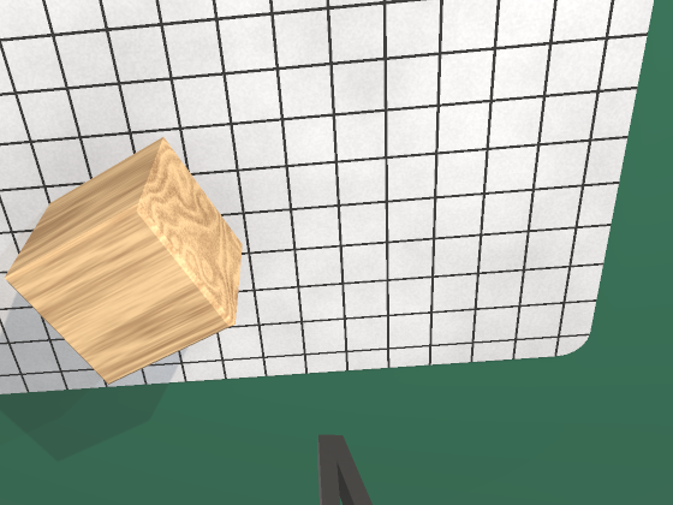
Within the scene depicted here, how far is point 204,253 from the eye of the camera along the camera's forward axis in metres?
0.17

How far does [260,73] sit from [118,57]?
0.04 m

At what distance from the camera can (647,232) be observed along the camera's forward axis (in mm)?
204

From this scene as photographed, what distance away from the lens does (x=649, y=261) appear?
210 mm

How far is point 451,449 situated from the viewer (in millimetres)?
249

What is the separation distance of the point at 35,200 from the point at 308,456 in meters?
0.13

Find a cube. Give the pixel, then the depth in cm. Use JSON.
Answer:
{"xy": [132, 265], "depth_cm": 15.0}

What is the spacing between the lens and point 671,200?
0.20 meters

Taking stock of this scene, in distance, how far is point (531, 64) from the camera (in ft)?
0.57

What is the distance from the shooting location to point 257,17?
0.16m

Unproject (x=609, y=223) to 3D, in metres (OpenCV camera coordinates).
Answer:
(0.078, -0.009, 0.201)

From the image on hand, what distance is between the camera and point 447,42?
0.552ft

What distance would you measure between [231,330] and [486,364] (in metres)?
0.09

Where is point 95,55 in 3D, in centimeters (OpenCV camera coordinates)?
(-6.0, -4.9, 16.2)
